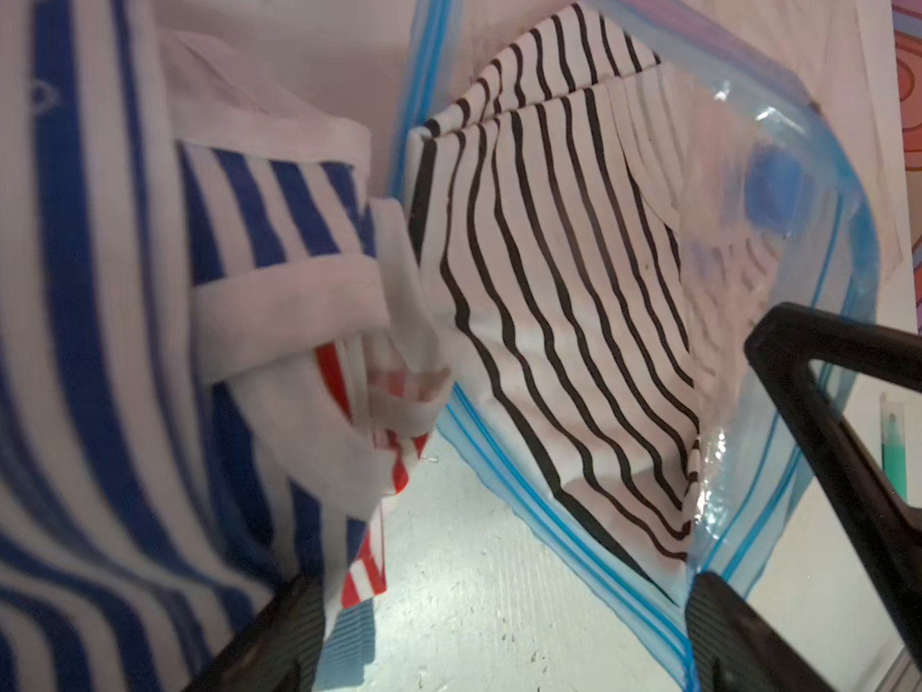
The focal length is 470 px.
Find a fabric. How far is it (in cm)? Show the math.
Pixel: (549, 164)
Opposite edges: (541, 23), (561, 506)
Apparent size = √((561 − 541)² + (506 − 23)²) = 483 px
True size ≈ 19.4 cm
Depth = focal length × true size / apparent size = 470 × 19.4 / 483 = 18.9 cm
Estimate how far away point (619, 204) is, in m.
0.23
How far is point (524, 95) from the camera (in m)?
0.20
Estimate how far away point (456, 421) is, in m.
0.18
